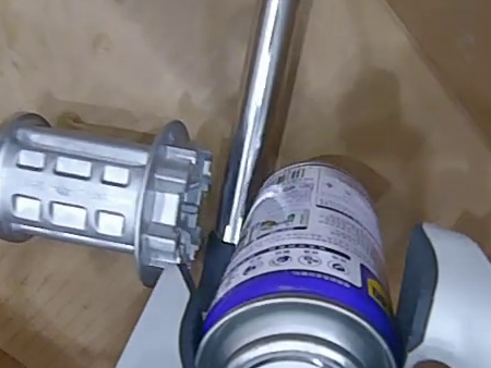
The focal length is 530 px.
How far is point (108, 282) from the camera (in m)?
0.224
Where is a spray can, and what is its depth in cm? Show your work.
Pixel: (298, 346)
Edges: (197, 353), (391, 315)
Size in the image = √((391 − 197)² + (353 − 315)²) = 198 px
Physical size ≈ 3.8 cm
Distance from the camera = focal length × physical size ÷ size in the image = 530 × 3.8 ÷ 198 = 10.2 cm
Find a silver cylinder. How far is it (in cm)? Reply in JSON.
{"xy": [270, 71], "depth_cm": 18.3}
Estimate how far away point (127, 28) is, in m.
0.186
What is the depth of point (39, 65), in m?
0.189
